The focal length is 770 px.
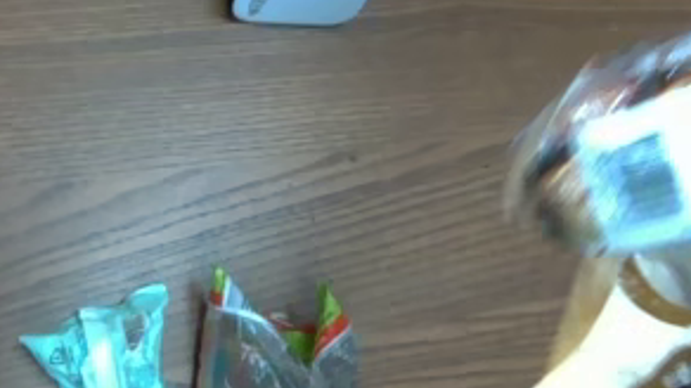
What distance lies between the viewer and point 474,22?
59.2 cm

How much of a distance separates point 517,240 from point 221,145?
0.719 ft

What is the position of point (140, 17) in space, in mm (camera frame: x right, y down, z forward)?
(-137, -118, 496)

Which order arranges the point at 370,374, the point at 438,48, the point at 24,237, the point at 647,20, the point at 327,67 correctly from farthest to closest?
the point at 647,20 > the point at 438,48 > the point at 327,67 > the point at 370,374 > the point at 24,237

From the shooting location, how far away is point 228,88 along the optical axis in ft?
1.666

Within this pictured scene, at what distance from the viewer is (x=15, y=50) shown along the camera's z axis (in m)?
0.461

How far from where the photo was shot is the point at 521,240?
0.563 metres

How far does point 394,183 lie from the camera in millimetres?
536

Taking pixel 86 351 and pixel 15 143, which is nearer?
pixel 86 351

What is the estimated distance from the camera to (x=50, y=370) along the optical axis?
1.347 feet

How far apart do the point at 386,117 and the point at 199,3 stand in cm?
15.2

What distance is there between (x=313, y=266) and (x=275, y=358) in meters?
0.087

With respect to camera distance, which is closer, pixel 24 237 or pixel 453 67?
pixel 24 237

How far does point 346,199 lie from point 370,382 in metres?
0.118

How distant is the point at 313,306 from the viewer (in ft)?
1.627

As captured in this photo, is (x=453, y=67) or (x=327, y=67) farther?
(x=453, y=67)

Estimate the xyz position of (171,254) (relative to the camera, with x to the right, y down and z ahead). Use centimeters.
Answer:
(-10.9, 3.7, 47.0)

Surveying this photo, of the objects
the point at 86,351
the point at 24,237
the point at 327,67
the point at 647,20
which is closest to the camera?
the point at 86,351

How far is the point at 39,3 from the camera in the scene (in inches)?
18.62

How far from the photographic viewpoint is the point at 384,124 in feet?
1.786

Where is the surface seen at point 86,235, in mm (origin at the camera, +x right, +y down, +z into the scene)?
(-158, 25, 453)

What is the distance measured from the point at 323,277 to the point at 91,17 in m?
0.228

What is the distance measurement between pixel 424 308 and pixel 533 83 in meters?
0.196
